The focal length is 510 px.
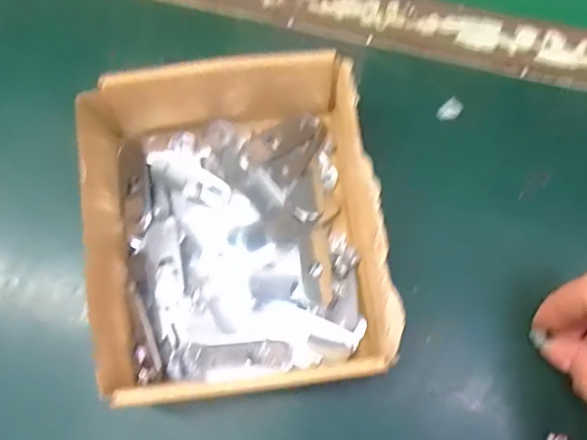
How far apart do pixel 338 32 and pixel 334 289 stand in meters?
0.17

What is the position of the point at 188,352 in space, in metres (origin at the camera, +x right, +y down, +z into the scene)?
(-0.056, 0.071, 0.268)

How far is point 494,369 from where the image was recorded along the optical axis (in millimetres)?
303

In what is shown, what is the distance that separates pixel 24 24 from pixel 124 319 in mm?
220

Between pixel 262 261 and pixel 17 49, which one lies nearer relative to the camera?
pixel 262 261

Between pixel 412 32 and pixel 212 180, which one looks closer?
pixel 212 180

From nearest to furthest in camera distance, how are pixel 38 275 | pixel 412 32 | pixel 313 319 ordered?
pixel 313 319
pixel 38 275
pixel 412 32

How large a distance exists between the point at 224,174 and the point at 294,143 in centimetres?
4.7

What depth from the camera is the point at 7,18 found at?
355mm

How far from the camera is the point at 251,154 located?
30.6 centimetres

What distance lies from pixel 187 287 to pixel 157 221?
0.04m

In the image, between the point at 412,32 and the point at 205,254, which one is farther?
the point at 412,32

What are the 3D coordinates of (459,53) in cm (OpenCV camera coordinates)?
(10.9, -10.8, 33.8)

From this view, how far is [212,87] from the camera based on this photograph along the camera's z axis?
0.967 ft

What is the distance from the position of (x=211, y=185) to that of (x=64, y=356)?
129mm

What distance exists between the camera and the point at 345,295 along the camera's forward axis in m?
0.28

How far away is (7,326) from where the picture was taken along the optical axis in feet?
0.95

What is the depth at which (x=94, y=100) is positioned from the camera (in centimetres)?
27.7

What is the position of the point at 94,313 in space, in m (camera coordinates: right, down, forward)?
(-0.095, 0.045, 0.244)

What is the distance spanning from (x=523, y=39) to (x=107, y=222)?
0.28 m

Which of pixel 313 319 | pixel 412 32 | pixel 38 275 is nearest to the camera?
pixel 313 319

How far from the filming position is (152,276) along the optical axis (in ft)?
0.92

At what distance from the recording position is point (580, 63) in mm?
331
